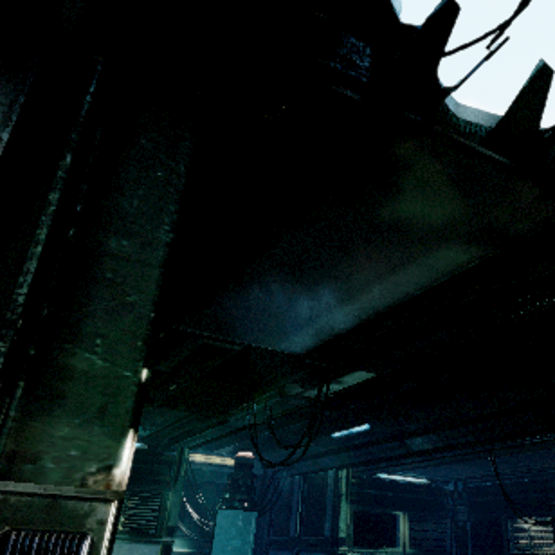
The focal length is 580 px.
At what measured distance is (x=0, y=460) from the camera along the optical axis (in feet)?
4.48

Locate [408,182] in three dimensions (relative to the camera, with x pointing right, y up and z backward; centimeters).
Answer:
(73, 52, -305)

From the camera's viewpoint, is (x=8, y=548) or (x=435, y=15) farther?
(x=435, y=15)

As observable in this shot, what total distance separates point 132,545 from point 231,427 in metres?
3.35

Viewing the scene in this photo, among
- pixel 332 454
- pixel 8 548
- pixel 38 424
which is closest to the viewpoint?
pixel 8 548

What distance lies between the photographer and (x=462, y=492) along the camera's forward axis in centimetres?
1415

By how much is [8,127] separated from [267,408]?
6.67 meters

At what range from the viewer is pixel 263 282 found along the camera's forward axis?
4453 millimetres

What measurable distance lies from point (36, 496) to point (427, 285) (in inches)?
130

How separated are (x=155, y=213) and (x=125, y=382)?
0.49 metres

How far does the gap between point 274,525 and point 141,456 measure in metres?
5.64

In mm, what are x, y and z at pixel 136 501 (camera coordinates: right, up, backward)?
(-2547, -4204, -11616)

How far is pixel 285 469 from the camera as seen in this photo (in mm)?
15619

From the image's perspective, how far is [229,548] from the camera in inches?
546

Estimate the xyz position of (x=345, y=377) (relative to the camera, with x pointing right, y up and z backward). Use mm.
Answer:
(813, -1130, -6585)

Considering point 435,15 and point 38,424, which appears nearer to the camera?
point 38,424

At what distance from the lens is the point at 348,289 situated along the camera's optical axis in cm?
441

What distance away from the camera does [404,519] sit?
13731 millimetres

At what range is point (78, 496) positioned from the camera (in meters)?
1.40

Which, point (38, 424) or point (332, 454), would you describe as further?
point (332, 454)

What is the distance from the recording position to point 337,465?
1355 centimetres

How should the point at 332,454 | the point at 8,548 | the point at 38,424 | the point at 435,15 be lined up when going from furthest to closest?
1. the point at 332,454
2. the point at 435,15
3. the point at 38,424
4. the point at 8,548

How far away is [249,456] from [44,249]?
13.2m
